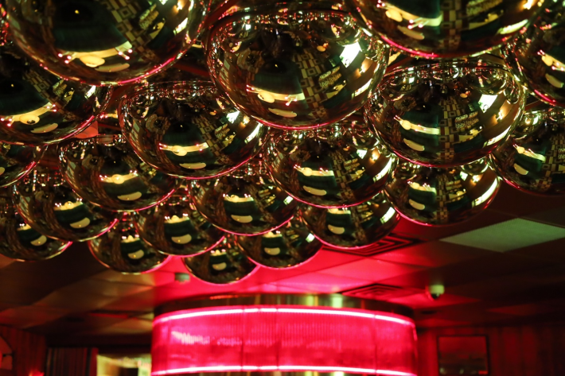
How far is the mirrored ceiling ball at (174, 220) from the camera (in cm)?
126.9
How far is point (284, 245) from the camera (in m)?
1.342
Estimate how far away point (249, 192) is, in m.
1.116
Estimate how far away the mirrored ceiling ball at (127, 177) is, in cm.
102.8
